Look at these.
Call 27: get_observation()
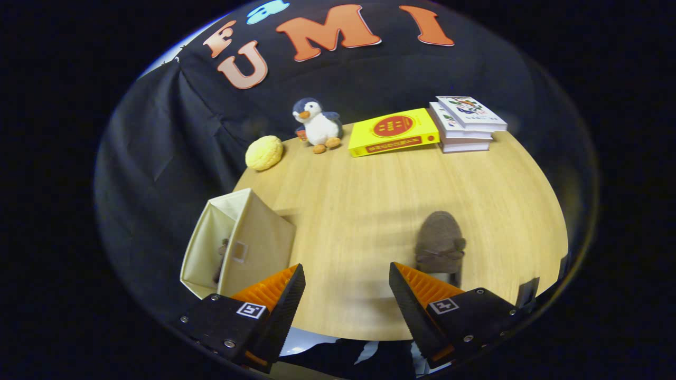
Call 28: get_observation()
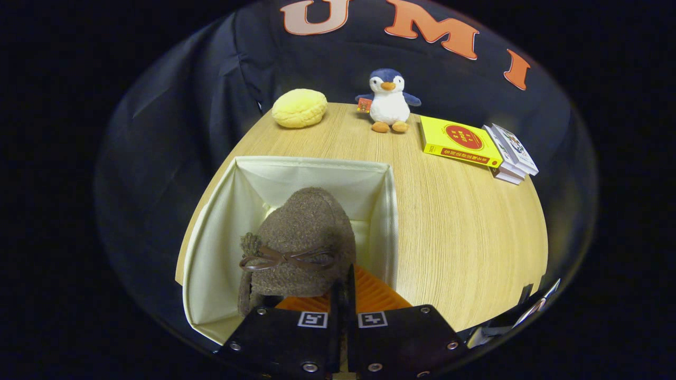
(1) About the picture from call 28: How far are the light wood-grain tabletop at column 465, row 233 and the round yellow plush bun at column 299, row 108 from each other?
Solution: Approximately 54.7 centimetres
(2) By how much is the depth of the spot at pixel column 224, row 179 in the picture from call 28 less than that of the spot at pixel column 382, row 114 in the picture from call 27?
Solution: 50.6 centimetres
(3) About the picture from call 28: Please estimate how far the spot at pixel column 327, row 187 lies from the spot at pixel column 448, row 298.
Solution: Approximately 32.3 centimetres
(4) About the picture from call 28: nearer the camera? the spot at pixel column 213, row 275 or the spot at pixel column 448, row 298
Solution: The spot at pixel column 213, row 275
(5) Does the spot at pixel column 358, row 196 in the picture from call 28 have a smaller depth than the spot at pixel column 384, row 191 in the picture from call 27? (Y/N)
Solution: Y
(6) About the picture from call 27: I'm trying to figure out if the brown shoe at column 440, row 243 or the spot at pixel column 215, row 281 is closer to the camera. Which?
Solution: The brown shoe at column 440, row 243
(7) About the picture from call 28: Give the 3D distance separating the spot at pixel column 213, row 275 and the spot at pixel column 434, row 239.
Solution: Approximately 38.0 centimetres
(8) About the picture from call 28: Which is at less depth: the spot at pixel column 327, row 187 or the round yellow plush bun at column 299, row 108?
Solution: The spot at pixel column 327, row 187
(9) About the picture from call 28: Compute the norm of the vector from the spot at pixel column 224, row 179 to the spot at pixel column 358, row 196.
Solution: Approximately 18.0 centimetres
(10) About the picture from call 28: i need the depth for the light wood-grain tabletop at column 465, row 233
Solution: Approximately 30.4 centimetres
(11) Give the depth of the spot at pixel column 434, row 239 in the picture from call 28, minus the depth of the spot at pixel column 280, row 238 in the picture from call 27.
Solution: -4.8 centimetres
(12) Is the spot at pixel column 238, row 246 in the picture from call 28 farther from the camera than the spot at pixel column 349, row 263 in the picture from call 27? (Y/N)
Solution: N
